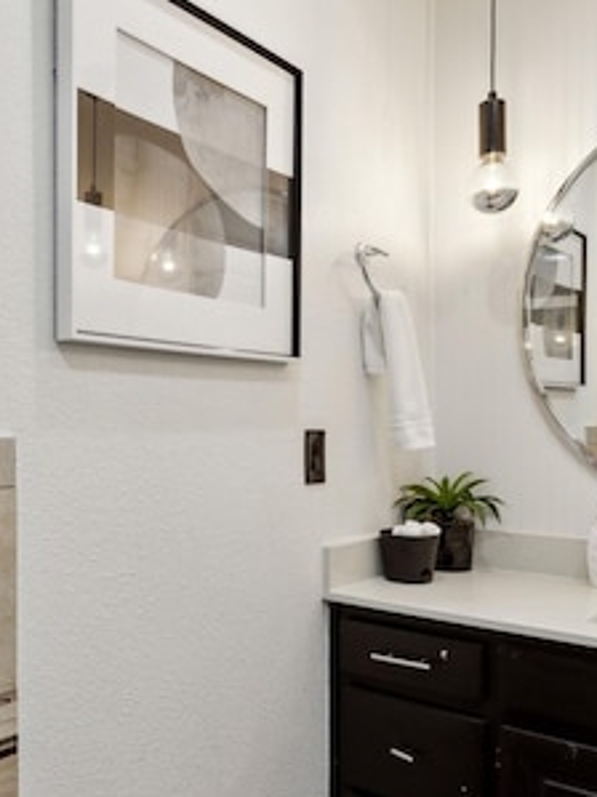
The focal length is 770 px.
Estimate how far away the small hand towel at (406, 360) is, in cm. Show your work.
Endpoints: (392, 289), (417, 451)
Actual size: about 39.6 cm
Size in the image = sqrt((417 - 392)^2 + (451 - 289)^2) = 164 px
Depth = focal length * actual size / size in the image = 770 * 39.6 / 164 = 185.9 cm
